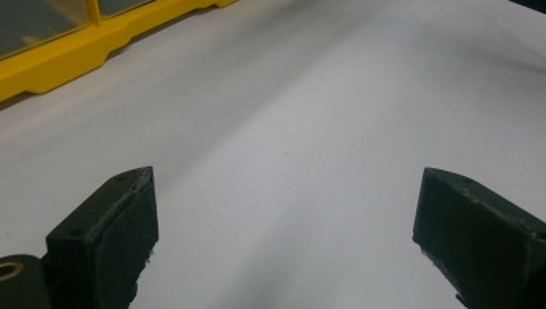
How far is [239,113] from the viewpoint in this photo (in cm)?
25.6

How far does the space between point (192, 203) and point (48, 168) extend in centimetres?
8.8

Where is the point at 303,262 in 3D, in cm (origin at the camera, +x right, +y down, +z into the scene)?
(1.7, 6.0, 19.0)

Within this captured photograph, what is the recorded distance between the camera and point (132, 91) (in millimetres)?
250

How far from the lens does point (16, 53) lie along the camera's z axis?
217 millimetres

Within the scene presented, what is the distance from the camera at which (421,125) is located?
11.36 inches

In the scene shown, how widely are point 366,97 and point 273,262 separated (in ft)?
0.57

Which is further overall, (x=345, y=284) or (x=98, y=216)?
(x=345, y=284)

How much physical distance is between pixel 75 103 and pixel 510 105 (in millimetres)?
377

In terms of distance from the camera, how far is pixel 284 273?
0.602ft

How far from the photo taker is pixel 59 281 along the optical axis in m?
0.06

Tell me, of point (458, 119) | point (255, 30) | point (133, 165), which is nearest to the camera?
point (133, 165)

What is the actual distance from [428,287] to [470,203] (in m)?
0.15

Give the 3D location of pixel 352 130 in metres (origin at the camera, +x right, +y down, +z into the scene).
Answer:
(0.060, -0.018, 0.268)

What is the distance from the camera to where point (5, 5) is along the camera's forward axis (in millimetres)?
198

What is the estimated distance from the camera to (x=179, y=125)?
0.24 metres

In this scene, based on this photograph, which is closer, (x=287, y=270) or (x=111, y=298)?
(x=111, y=298)

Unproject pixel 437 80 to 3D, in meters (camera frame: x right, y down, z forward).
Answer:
(0.158, -0.071, 0.340)

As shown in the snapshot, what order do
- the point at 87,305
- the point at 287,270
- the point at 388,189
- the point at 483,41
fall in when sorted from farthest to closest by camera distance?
the point at 483,41 > the point at 388,189 > the point at 287,270 > the point at 87,305

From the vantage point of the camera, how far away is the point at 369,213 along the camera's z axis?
22.1cm

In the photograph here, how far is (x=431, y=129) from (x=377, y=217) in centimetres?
11.2

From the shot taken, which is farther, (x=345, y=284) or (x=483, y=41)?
(x=483, y=41)

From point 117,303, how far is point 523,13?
23.82 inches
